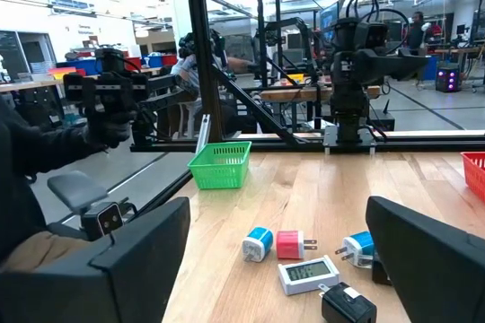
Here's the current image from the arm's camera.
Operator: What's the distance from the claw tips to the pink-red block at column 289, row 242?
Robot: approximately 27.5cm
